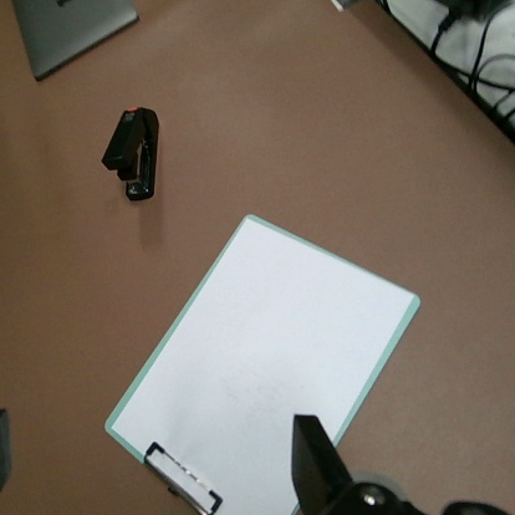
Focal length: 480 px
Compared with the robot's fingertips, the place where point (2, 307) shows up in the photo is higher.
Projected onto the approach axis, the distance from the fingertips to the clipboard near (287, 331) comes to 35.7cm.
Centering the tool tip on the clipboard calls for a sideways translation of 12.5cm right.
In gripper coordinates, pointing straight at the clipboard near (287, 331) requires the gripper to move down.
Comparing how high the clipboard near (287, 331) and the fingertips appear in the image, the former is higher.
